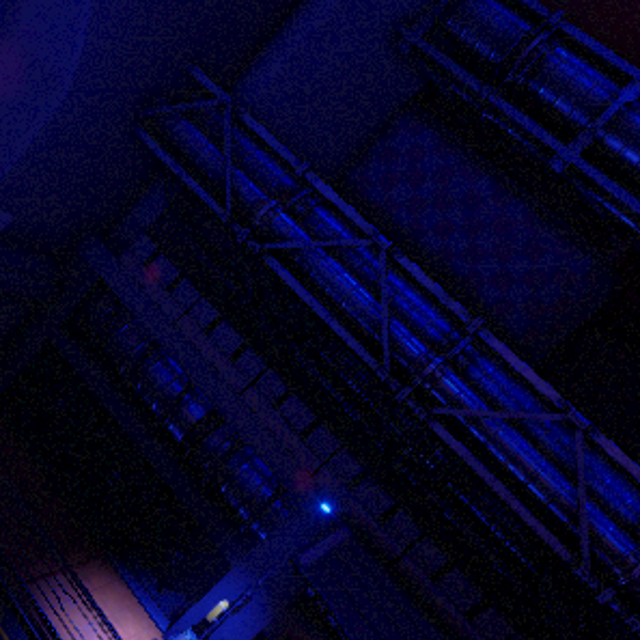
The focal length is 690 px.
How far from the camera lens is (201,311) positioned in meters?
17.2

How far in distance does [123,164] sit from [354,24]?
6.92 meters

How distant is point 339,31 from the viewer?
60.6 feet

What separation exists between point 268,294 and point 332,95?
6.10m

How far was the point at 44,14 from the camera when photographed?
1437 centimetres

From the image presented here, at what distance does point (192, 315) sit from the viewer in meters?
17.3

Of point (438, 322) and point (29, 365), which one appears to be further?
point (29, 365)

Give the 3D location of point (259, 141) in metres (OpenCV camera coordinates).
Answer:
(-1.73, -4.68, 18.57)

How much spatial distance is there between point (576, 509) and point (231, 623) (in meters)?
8.15

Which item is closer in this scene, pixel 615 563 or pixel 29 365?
pixel 615 563

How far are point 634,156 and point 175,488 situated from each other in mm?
13378

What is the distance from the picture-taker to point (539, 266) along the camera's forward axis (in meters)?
18.6

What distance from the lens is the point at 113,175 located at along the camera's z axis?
17520 millimetres

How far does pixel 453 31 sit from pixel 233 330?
31.8 ft

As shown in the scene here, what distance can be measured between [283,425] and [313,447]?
0.87 metres

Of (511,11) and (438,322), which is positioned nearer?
(438,322)

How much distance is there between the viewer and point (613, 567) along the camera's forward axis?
13023 millimetres

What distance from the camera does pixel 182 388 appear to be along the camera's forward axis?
1744 centimetres

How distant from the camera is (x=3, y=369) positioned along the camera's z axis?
18493mm

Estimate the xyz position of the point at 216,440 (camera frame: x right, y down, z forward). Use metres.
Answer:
(-2.67, 3.07, 16.94)

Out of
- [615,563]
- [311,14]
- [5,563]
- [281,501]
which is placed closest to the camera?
[615,563]

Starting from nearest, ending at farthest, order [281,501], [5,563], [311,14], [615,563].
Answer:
[615,563] → [5,563] → [281,501] → [311,14]

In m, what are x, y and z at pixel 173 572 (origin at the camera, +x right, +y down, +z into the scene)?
(-3.86, 6.59, 17.17)
